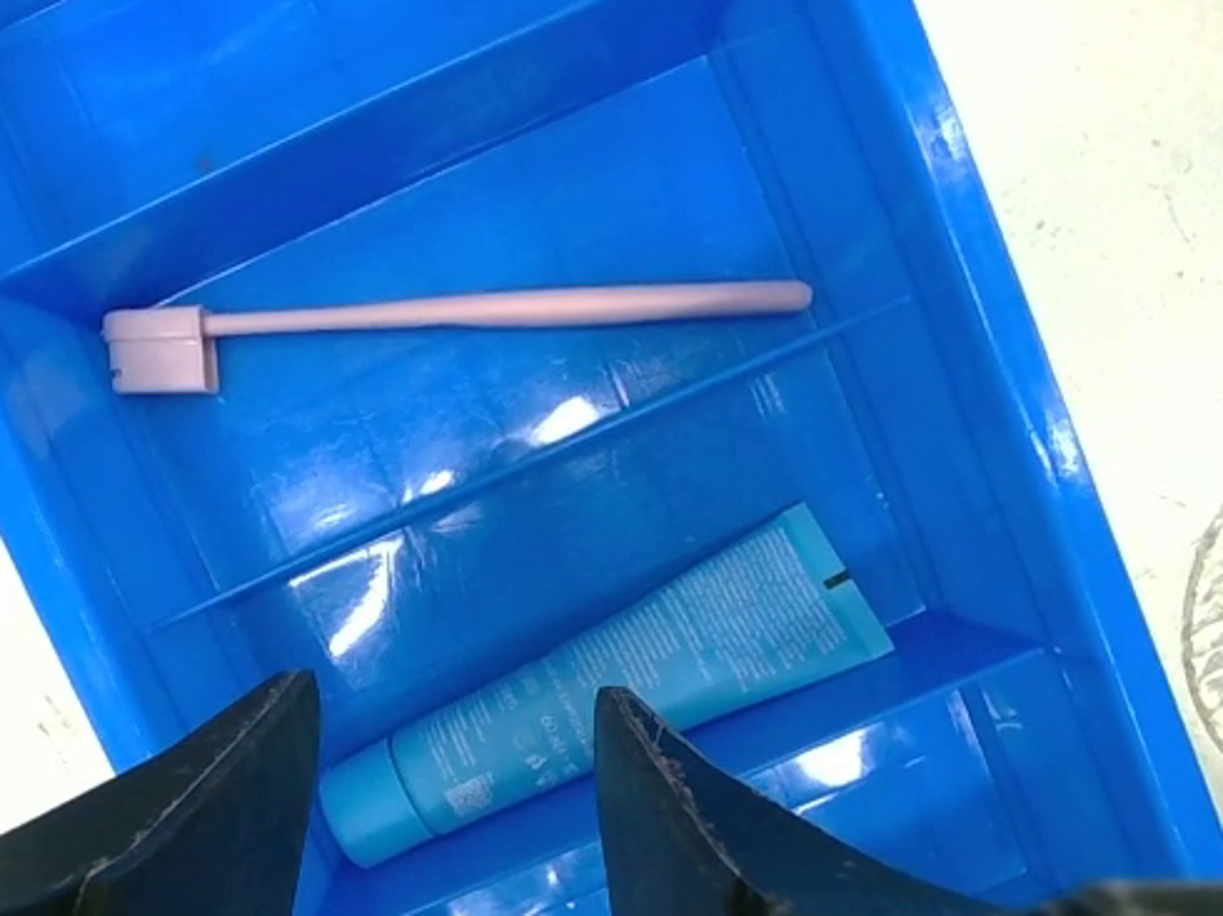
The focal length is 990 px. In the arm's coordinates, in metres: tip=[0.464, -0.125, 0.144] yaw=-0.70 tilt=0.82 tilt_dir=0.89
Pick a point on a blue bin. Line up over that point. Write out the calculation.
Blue bin: at (393, 515)
Going straight down, the gripper lands at: (480, 622)
Gap right in the image ≈ -0.023 m
Gap up in the image ≈ 0.029 m
Image right, in the arm's axes = (cos(yaw), sin(yaw)) = (cos(-0.70), sin(-0.70)) = (0.765, -0.644)
Image up, in the arm's axes = (-sin(yaw), cos(yaw)) = (0.644, 0.765)
Move = gap right * image right + gap up * image up = -0.023 * (0.765, -0.644) + 0.029 * (0.644, 0.765) = (0.001, 0.037) m
Target = tip + move = (0.464, -0.125) + (0.001, 0.037) = (0.465, -0.088) m
Distance to move = sqrt(0.001^2 + 0.037^2) = 0.037 m
Lined up already (within 0.02 m)? 0.037 >= 0.02, so no
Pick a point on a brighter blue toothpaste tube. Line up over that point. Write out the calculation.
Brighter blue toothpaste tube: at (769, 617)
Going straight down, the gripper lands at: (480, 622)
Gap right in the image ≈ 0.075 m
Gap up in the image ≈ 0.004 m
Image right, in the arm's axes = (cos(yaw), sin(yaw)) = (cos(-0.70), sin(-0.70)) = (0.765, -0.644)
Image up, in the arm's axes = (-sin(yaw), cos(yaw)) = (0.644, 0.765)
Move = gap right * image right + gap up * image up = 0.075 * (0.765, -0.644) + 0.004 * (0.644, 0.765) = (0.060, -0.045) m
Target = tip + move = (0.464, -0.125) + (0.060, -0.045) = (0.524, -0.170) m
Distance to move = sqrt(0.060^2 + (-0.045)^2) = 0.075 m
Lined up already (within 0.02 m)? 0.075 >= 0.02, so no
